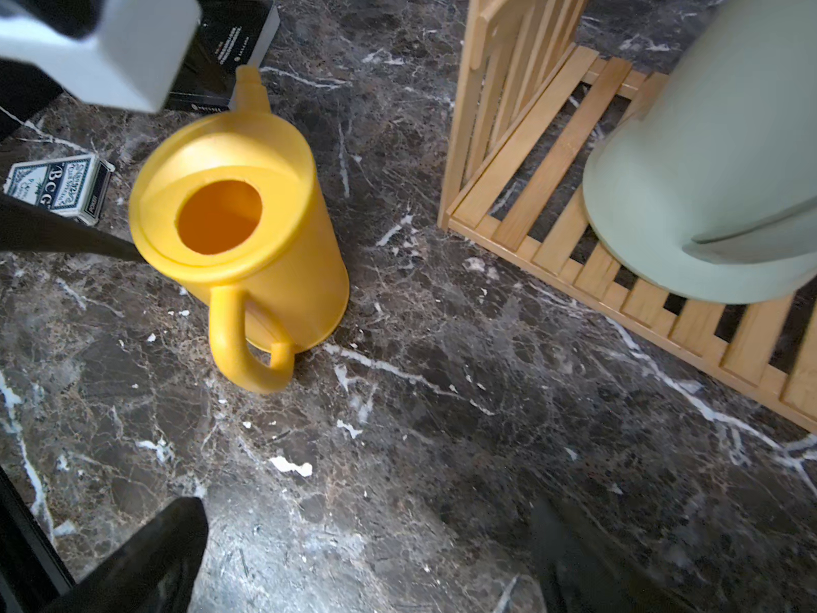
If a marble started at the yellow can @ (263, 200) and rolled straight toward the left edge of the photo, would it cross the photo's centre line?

no

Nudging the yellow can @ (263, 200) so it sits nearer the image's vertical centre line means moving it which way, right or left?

right

